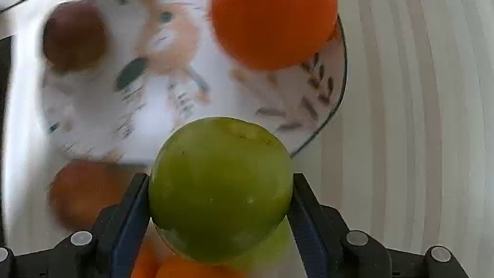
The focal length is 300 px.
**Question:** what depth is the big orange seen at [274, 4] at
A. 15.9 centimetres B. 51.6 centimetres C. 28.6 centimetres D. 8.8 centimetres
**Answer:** A.

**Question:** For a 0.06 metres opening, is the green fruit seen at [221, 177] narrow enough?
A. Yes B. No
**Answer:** A.

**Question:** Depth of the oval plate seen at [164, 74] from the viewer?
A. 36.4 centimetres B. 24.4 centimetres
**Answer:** B.

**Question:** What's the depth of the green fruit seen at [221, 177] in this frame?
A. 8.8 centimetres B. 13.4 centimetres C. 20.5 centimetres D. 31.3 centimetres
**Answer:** A.

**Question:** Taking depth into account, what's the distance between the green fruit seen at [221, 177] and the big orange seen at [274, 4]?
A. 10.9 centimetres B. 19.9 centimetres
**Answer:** A.

